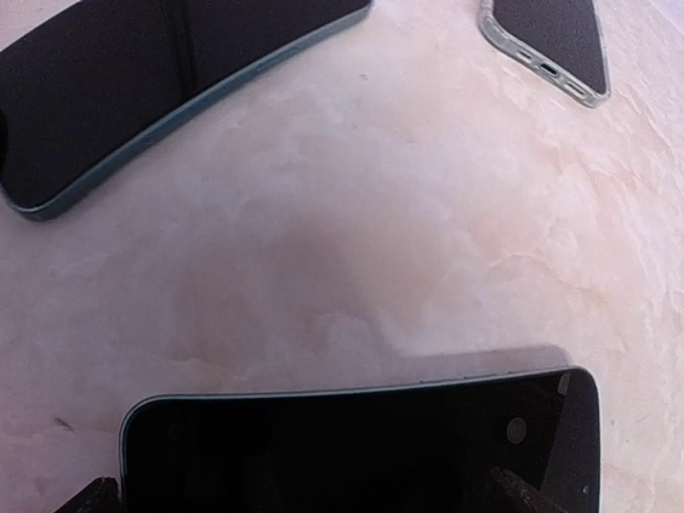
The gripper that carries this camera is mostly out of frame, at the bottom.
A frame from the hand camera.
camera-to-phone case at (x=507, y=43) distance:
15 cm.
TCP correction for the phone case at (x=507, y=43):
Right by 9 cm, up by 12 cm.
